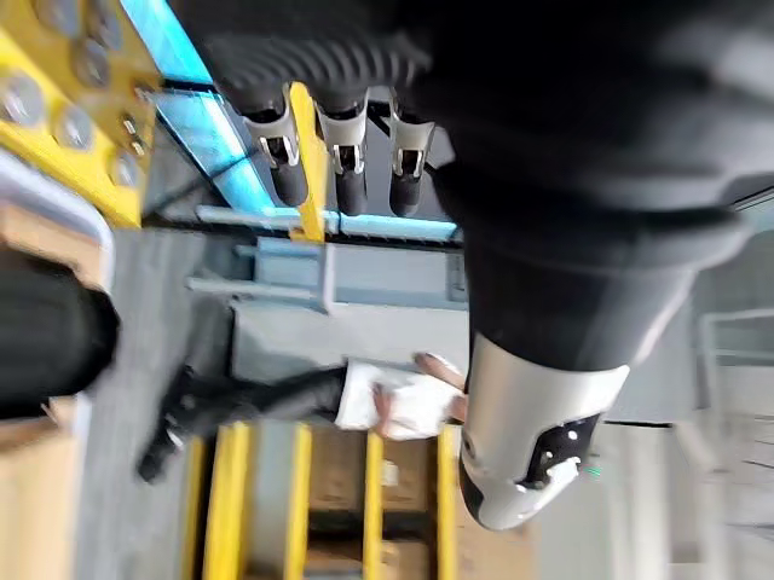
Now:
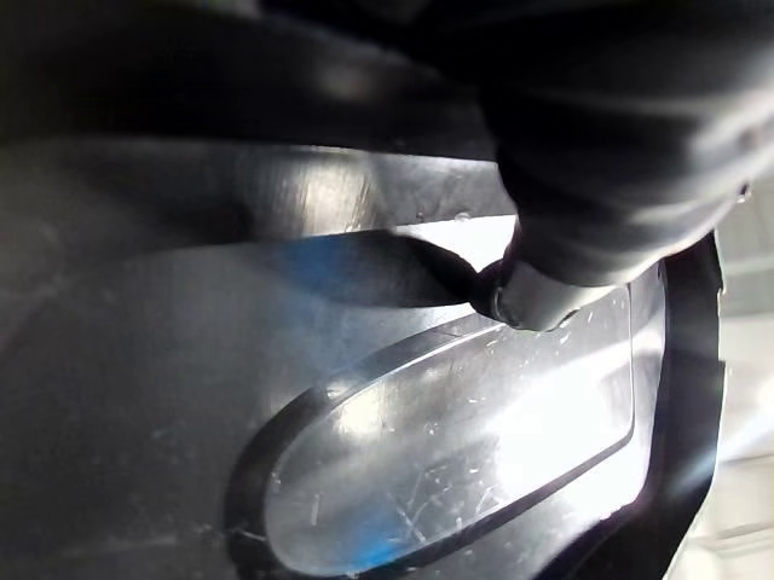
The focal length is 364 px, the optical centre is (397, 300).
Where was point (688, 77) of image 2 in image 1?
on the gripper
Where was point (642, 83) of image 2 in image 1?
on the gripper
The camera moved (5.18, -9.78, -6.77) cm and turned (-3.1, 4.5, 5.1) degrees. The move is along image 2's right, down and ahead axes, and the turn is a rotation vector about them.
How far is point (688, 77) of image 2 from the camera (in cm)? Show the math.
In image 1: it moves with the camera, so can't triangulate
Depth by eye ≈ 4.6 cm
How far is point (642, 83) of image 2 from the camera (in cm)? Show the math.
In image 1: it moves with the camera, so can't triangulate
Depth by eye ≈ 4.9 cm
